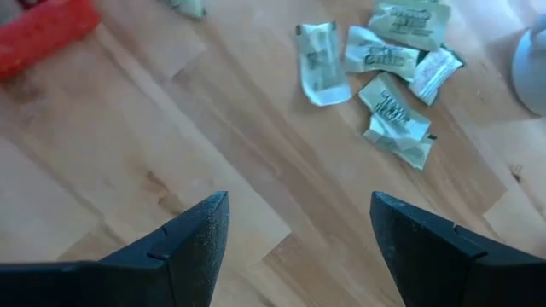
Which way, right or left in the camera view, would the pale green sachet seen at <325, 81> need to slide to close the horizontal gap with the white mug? right
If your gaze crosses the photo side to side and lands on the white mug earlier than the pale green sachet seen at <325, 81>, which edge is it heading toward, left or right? left
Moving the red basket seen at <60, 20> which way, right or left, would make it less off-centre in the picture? right
